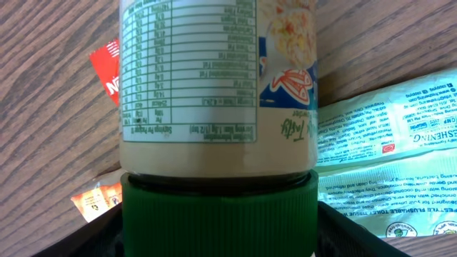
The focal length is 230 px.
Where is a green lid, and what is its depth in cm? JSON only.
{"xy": [217, 210], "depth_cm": 5.8}
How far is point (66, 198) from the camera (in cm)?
17.0
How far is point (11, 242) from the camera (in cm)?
19.5
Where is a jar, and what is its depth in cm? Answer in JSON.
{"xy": [213, 85], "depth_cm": 5.6}
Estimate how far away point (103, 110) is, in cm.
14.0
